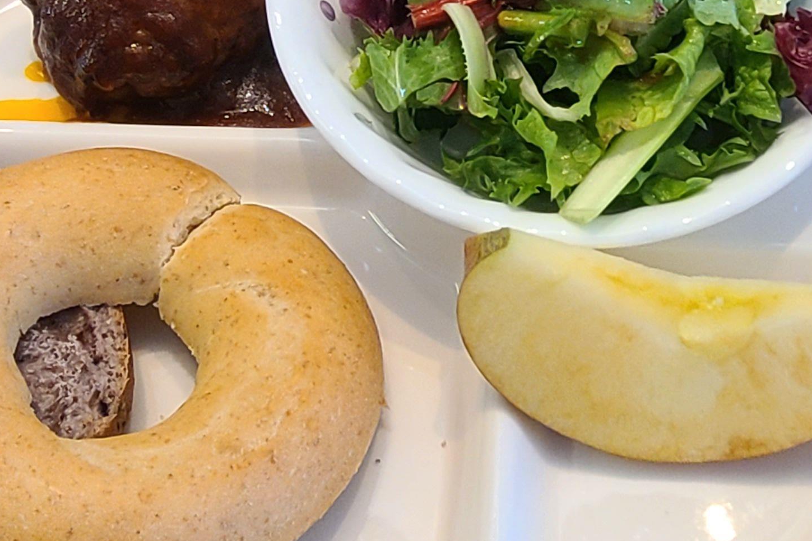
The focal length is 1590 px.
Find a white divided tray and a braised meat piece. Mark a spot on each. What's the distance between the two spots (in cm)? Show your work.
White divided tray: at (440, 443), depth: about 30.6 cm
Braised meat piece: at (142, 5), depth: about 34.0 cm
Offset in the image plane: about 11.0 cm
Depth offset = 34.0 - 30.6 = 3.4 cm
Distance = sqrt(offset in the image plane^2 + depth offset^2) = sqrt(11.0^2 + 3.4^2) = 11.5 cm
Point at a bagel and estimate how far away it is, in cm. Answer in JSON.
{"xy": [108, 495], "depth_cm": 26.0}
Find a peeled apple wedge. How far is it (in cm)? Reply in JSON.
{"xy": [668, 353], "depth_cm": 29.2}
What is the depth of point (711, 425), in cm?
29.2
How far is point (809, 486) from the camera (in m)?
0.297
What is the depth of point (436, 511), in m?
0.296
